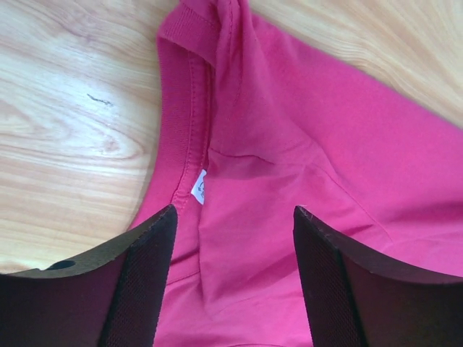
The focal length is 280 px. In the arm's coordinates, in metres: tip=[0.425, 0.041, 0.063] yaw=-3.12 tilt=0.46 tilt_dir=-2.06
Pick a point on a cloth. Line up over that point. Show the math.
Cloth: at (288, 128)
Spot straight below the gripper: (220, 180)
Error right in the picture ~ 0.043 m
Error up in the picture ~ 0.033 m
Picture right, in the arm's axes = (cos(yaw), sin(yaw)) = (cos(-3.12), sin(-3.12)) = (-1.000, -0.022)
Picture up, in the arm's axes = (-sin(yaw), cos(yaw)) = (0.022, -1.000)
Move = error right * picture right + error up * picture up = 0.043 * (-1.000, -0.022) + 0.033 * (0.022, -1.000) = (-0.042, -0.034) m
New position = tip + move = (0.425, 0.041) + (-0.042, -0.034) = (0.383, 0.007) m
Distance to move = sqrt((-0.042)**2 + (-0.034)**2) = 0.054 m
Already lined up (within 0.02 m)? 0.054 >= 0.02, so no
